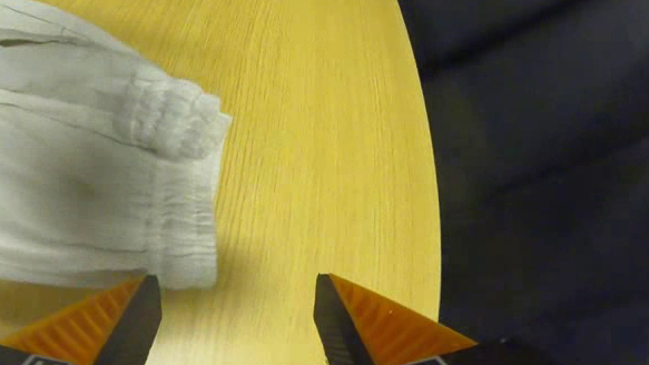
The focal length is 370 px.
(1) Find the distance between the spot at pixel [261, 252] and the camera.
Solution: About 0.203 metres
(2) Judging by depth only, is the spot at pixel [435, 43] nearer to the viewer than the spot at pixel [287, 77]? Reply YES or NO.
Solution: NO
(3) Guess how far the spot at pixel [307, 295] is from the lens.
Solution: About 0.212 metres
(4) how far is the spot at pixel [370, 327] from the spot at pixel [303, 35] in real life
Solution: About 0.280 metres
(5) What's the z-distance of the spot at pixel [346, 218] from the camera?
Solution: About 0.249 metres
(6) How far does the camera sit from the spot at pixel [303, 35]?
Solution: About 0.297 metres
